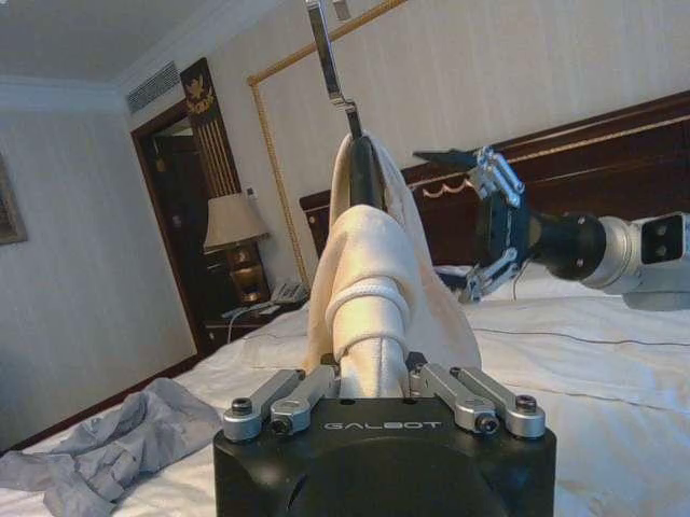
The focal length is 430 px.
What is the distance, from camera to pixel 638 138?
1.600 meters

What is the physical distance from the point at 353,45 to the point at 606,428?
2.091m

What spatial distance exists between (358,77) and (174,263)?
2.351 meters

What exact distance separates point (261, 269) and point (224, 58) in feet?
4.588

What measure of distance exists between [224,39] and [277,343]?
2.120 metres

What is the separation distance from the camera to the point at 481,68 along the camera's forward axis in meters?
1.888

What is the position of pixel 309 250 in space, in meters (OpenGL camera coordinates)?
(-0.239, 0.088, -2.748)

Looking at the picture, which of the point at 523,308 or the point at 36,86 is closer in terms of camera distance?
the point at 523,308

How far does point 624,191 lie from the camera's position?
167.0cm

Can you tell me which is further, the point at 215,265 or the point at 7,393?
the point at 215,265

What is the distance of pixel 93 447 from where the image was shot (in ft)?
3.337

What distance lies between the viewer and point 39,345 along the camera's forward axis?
9.659 ft

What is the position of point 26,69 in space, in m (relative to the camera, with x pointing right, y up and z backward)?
(-2.206, 1.341, -2.898)

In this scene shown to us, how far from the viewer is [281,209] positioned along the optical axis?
2801mm

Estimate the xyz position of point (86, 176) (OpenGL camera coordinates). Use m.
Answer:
(-2.037, 0.690, -3.298)

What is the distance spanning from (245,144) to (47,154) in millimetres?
1549

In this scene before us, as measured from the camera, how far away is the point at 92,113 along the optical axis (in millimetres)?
3373

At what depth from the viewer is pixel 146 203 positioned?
3657mm

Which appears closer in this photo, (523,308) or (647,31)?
(523,308)

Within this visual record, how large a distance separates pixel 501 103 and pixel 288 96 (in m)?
1.265

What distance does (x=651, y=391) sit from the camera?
81.4 centimetres

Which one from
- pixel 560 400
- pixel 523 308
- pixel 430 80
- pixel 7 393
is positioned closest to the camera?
pixel 560 400

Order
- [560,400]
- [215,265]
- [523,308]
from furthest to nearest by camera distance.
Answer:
[215,265] → [523,308] → [560,400]
